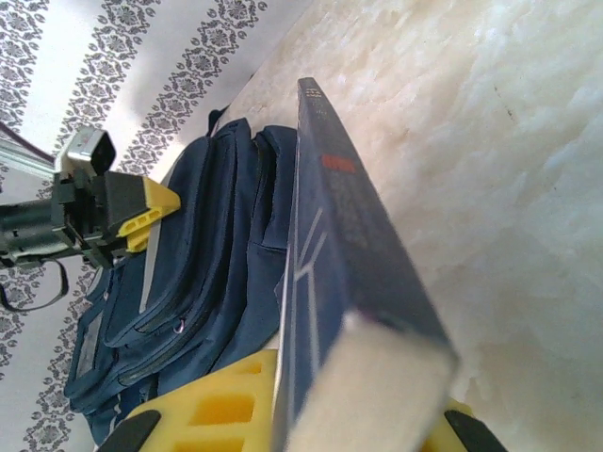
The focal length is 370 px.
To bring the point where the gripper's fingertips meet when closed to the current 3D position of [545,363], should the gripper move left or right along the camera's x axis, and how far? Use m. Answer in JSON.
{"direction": "right", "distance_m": 0.109}

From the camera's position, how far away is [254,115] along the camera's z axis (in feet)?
1.849

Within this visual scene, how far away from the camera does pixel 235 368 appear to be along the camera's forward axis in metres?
0.080

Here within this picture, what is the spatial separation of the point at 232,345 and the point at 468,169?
22.7 cm

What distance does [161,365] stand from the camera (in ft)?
1.121

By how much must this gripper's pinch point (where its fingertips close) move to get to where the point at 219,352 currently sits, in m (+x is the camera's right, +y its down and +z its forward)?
(-0.071, 0.070, 0.224)

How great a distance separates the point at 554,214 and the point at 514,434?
105 mm

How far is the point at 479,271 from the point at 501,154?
0.231 ft

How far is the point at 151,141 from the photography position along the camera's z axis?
81.9 cm

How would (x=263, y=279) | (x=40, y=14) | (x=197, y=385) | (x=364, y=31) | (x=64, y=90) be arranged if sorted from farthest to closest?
(x=64, y=90) > (x=40, y=14) > (x=364, y=31) > (x=263, y=279) > (x=197, y=385)

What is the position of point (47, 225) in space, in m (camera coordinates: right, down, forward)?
(-0.218, -0.004, 0.315)

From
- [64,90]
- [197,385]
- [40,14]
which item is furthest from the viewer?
[64,90]

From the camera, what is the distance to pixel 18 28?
23.82 inches

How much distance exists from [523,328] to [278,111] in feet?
1.327

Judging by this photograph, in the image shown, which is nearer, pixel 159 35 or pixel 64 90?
pixel 159 35

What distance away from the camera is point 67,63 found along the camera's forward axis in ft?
2.159

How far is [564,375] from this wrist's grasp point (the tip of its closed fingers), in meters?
0.132

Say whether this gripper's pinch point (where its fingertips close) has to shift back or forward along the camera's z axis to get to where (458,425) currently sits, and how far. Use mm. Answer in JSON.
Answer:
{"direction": "back", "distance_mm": 35}

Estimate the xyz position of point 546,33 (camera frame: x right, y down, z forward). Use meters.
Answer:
(0.145, -0.117, 0.217)

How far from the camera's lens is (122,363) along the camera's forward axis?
1.238 ft

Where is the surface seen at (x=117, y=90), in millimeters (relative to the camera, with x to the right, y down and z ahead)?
(-354, -267, 706)

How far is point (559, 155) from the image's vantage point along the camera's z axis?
0.189 metres

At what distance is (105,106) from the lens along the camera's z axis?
738 mm

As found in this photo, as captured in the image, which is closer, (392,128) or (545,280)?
(545,280)

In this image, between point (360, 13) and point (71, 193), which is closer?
point (71, 193)

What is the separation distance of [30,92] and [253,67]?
1.450ft

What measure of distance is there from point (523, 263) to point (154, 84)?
2.309 feet
